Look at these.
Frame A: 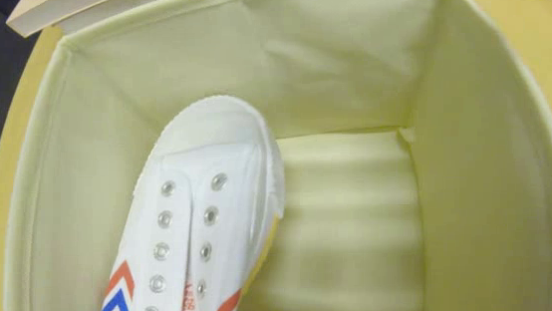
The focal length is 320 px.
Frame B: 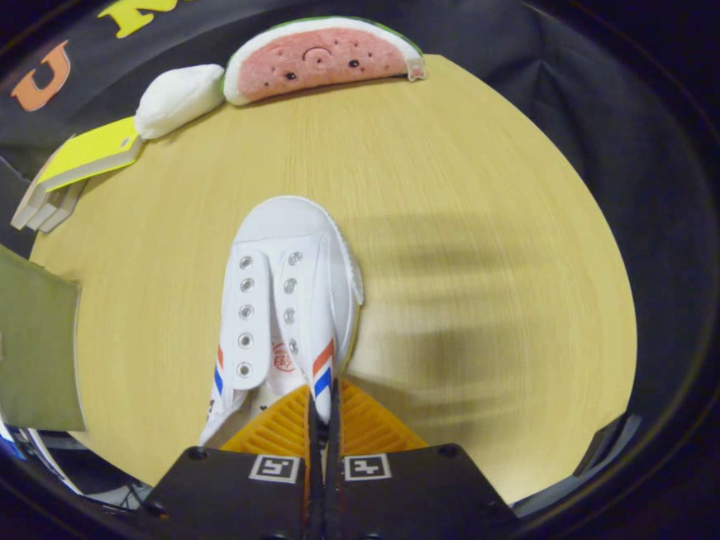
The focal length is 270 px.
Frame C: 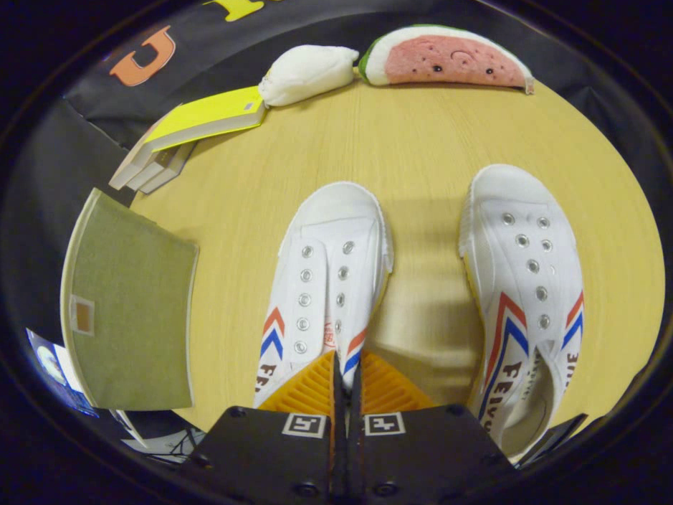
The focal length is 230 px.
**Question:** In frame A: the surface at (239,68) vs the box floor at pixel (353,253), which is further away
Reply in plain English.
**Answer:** The box floor at pixel (353,253) lies farther out.

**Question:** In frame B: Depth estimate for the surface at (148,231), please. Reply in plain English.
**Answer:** Maybe 22.5 cm.

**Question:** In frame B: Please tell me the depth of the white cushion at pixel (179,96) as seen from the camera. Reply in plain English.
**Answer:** 23.9 cm.

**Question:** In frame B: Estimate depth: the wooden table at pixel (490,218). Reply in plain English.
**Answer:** Approximately 18.5 cm.

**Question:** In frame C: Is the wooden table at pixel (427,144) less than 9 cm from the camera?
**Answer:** No.

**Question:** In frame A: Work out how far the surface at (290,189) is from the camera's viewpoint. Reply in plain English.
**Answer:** The surface at (290,189) sits about 24.5 cm away.

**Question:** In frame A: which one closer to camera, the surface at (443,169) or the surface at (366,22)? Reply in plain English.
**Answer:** The surface at (366,22) is the nearer one.

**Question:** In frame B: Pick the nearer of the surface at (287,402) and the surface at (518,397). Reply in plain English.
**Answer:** That would be the surface at (287,402).

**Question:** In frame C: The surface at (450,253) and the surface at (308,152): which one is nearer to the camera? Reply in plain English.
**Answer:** The surface at (450,253).

